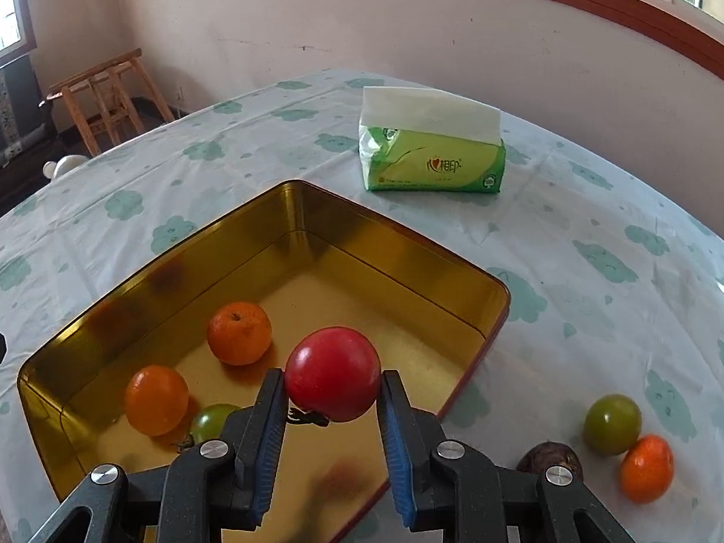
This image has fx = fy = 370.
How much distance separates the camera from the green tomato at (211, 420) in cm? Roughly is fine. Leave out the unit.
15

Looking at this photo, what's the depth of the green tissue pack at (433, 152) in cm? Roughly is fine. Leave out the unit.
30

Hey, how wide's the red tomato at (333, 373) in cm? Roughly is fine. Leave out the unit.
3

Depth to the gold tin tray at (377, 262), please. [cm] Roughly is fine. Leave out the unit.
25

Which object, the red tomato at (333, 373) or the dark brown fruit at (549, 459), has more distance to the camera?
dark brown fruit

